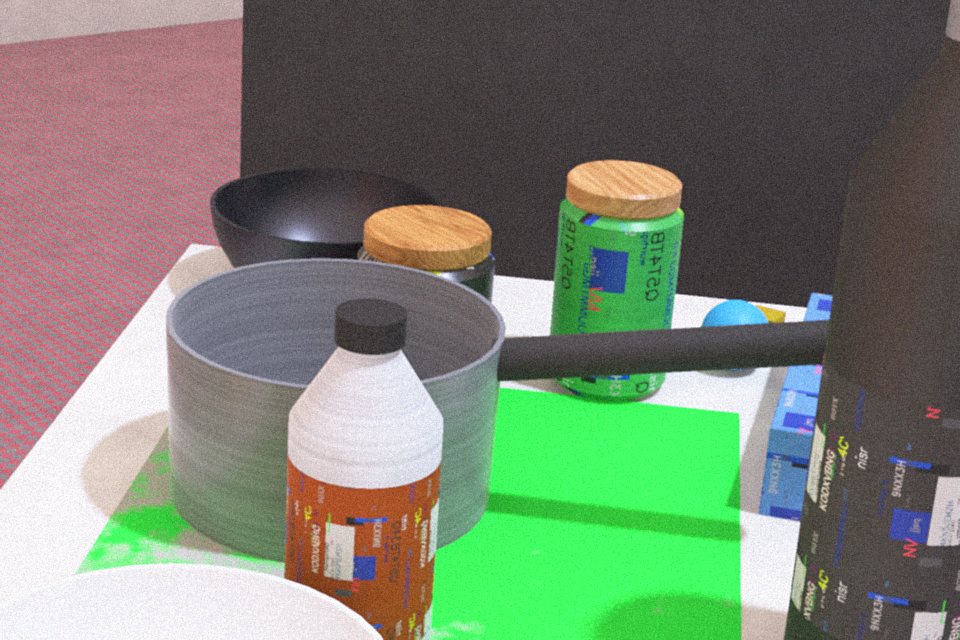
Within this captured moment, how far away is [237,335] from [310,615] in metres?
0.274

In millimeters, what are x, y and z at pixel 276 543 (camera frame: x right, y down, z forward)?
(-98, 107, 933)

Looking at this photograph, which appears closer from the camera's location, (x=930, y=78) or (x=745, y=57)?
(x=930, y=78)

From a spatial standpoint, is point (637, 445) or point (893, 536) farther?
point (637, 445)

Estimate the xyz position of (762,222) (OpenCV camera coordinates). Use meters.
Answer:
(0.213, -0.074, 1.469)

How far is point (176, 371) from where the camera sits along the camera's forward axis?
3.093 feet

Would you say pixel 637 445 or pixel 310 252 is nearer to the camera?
pixel 637 445

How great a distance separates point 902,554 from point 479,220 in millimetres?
399

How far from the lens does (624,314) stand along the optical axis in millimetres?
1106

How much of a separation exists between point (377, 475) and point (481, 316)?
22.4cm

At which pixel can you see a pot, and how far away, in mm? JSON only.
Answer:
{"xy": [442, 338], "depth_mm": 1044}

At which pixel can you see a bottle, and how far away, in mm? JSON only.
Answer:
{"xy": [366, 476], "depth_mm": 802}

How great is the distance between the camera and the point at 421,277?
3.419 feet

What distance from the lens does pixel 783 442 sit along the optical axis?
0.995m

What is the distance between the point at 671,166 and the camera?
4.794ft

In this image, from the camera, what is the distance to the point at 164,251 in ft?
10.146

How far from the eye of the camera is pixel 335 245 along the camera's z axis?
1.172 metres

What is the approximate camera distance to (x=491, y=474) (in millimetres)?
1036

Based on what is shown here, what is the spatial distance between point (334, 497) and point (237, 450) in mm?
126
